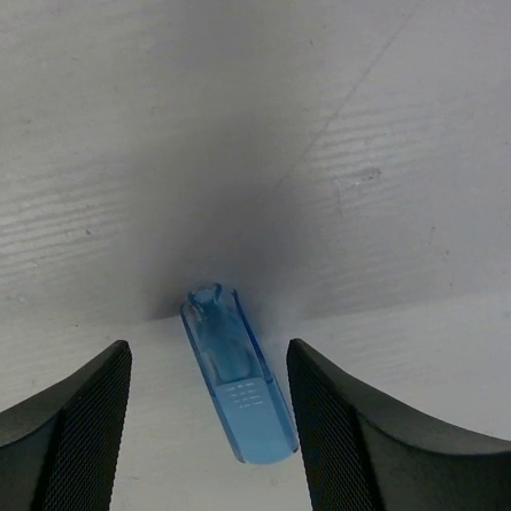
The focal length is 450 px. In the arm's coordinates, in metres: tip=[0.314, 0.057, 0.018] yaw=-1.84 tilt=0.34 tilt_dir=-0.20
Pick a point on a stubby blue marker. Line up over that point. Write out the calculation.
Stubby blue marker: pixel (246, 395)
Going straight down, the gripper lands at: (209, 331)
Error right in the picture ≈ 0.013 m
Error up in the picture ≈ -0.028 m
Picture right, in the arm's axes = (cos(yaw), sin(yaw)) = (cos(-1.84), sin(-1.84)) = (-0.266, -0.964)
Picture up, in the arm's axes = (-sin(yaw), cos(yaw)) = (0.964, -0.266)
Move = error right × picture right + error up × picture up = 0.013 × (-0.266, -0.964) + (-0.028) × (0.964, -0.266) = (-0.030, -0.005) m
Goal = tip + move = (0.314, 0.057) + (-0.030, -0.005) = (0.284, 0.052) m
Length of the move = √((-0.030)² + (-0.005)²) = 0.030 m
Lined up before the move (within 0.02 m)? 0.030 ≥ 0.02, so no
